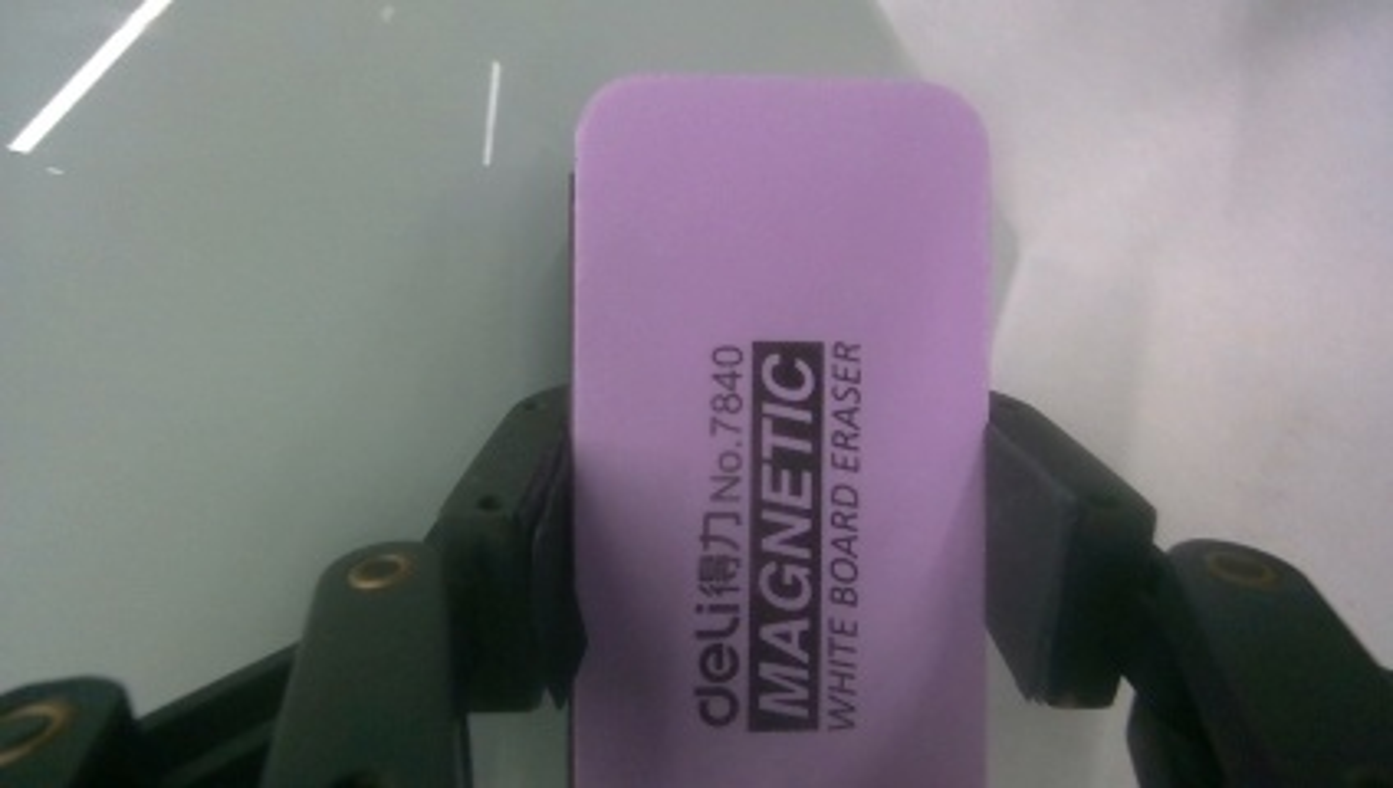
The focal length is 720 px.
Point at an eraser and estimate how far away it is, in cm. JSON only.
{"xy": [780, 382], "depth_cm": 7.8}
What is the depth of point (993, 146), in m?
0.225
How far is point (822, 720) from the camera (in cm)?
7.7
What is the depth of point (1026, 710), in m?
0.146
